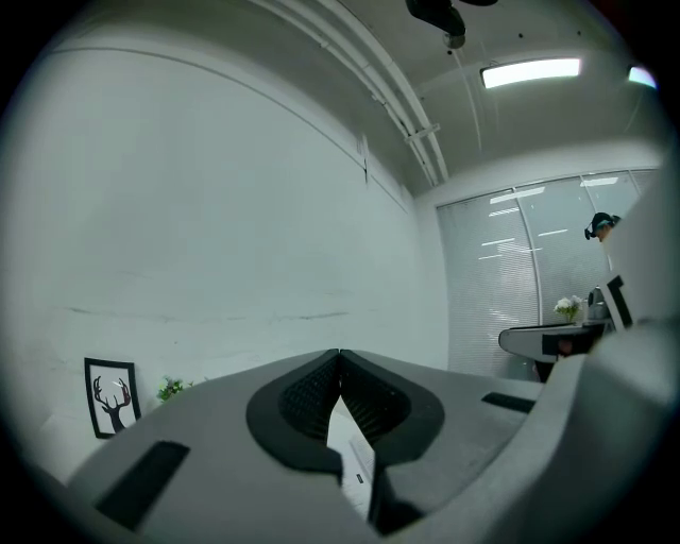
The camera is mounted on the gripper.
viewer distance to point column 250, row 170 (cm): 50.9
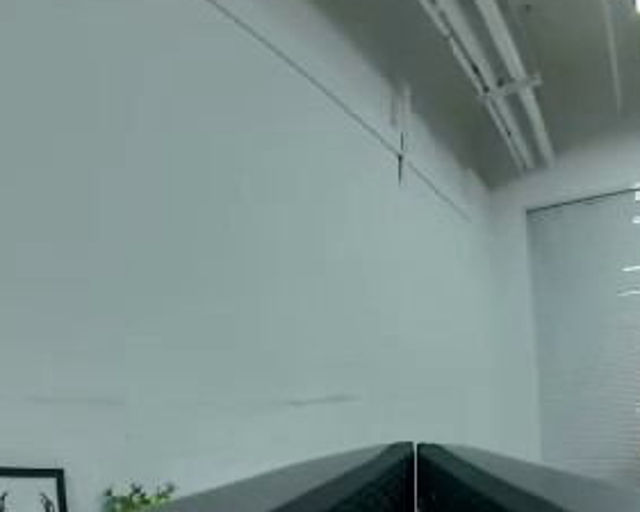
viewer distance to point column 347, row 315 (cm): 114.7
